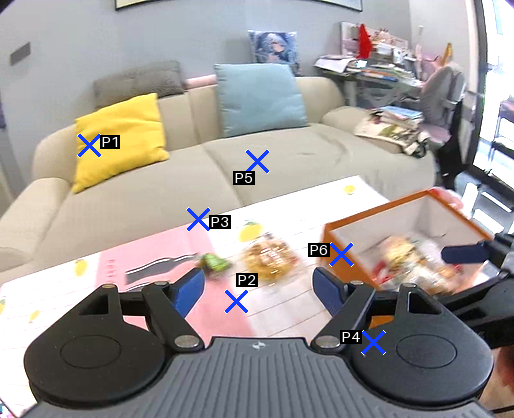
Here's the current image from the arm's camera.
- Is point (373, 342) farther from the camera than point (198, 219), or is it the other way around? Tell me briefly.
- Point (198, 219), it's more distant.
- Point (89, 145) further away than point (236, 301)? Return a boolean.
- True
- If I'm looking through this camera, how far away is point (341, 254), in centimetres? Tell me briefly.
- Roughly 33 centimetres.
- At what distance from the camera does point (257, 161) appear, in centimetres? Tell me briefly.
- The depth is 86 centimetres.
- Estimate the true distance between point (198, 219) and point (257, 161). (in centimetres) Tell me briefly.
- Around 35 centimetres, point to point.
